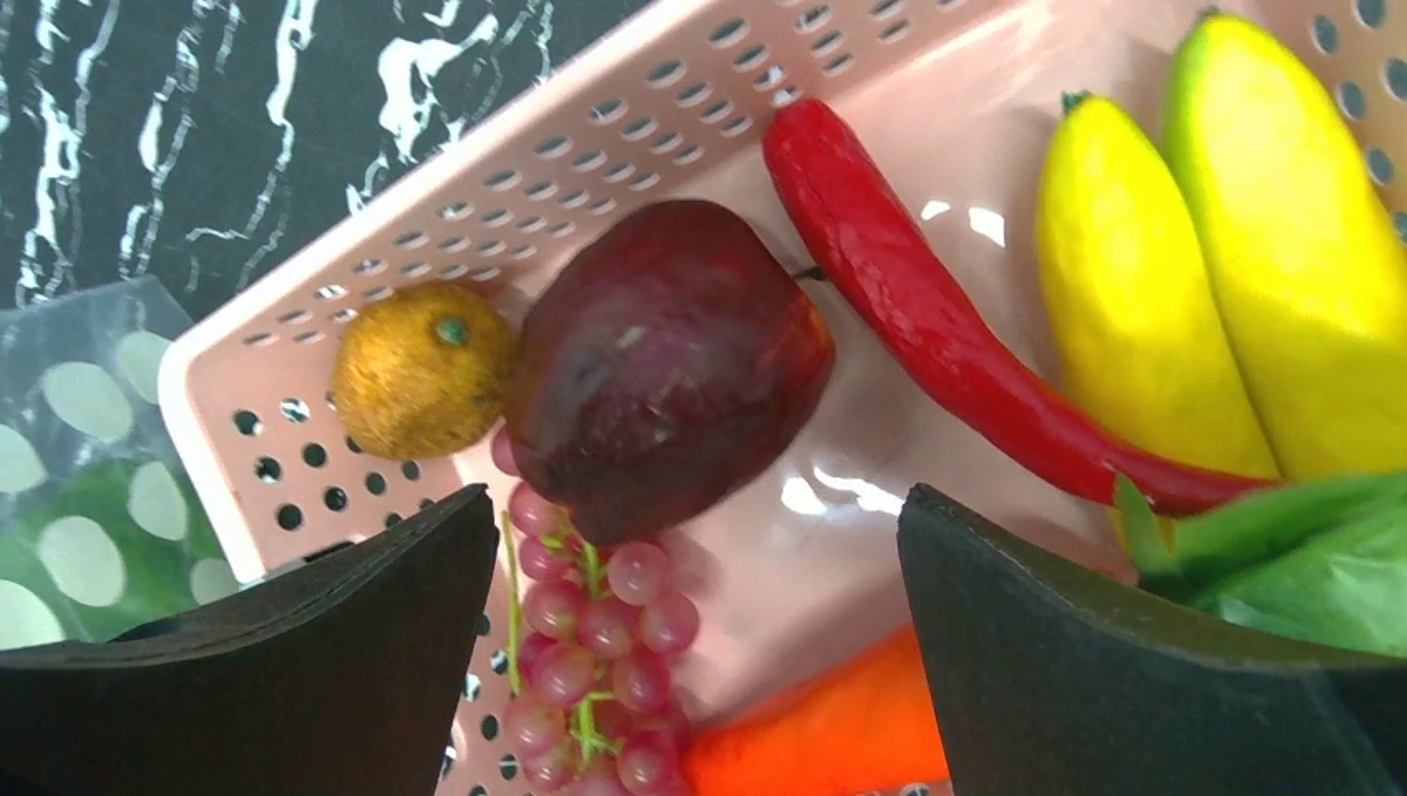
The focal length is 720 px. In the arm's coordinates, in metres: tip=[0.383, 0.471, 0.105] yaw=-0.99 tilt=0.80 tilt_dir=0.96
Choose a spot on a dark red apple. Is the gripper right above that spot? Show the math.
Dark red apple: at (664, 365)
Going straight down, the gripper lands at: (724, 477)
Error right in the picture ≈ -0.009 m
Error up in the picture ≈ 0.026 m
Picture right, in the arm's axes = (cos(yaw), sin(yaw)) = (cos(-0.99), sin(-0.99)) = (0.549, -0.836)
Picture up, in the arm's axes = (-sin(yaw), cos(yaw)) = (0.836, 0.549)
Move = error right · picture right + error up · picture up = -0.009 · (0.549, -0.836) + 0.026 · (0.836, 0.549) = (0.017, 0.022) m
Target = tip + move = (0.383, 0.471) + (0.017, 0.022) = (0.400, 0.493) m
Length of the move = √(0.017² + 0.022²) = 0.028 m
Lined up (within 0.02 m)? 0.028 ≥ 0.02, so no
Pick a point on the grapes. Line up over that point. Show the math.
Grapes: at (573, 664)
Going straight down, the gripper lands at: (724, 477)
Error right in the picture ≈ -0.053 m
Error up in the picture ≈ -0.064 m
Picture right, in the arm's axes = (cos(yaw), sin(yaw)) = (cos(-0.99), sin(-0.99)) = (0.549, -0.836)
Picture up, in the arm's axes = (-sin(yaw), cos(yaw)) = (0.836, 0.549)
Move = error right · picture right + error up · picture up = -0.053 · (0.549, -0.836) + (-0.064) · (0.836, 0.549) = (-0.083, 0.009) m
Target = tip + move = (0.383, 0.471) + (-0.083, 0.009) = (0.300, 0.480) m
Length of the move = √((-0.083)² + 0.009²) = 0.083 m
Lined up before moving (within 0.02 m)? 0.083 ≥ 0.02, so no
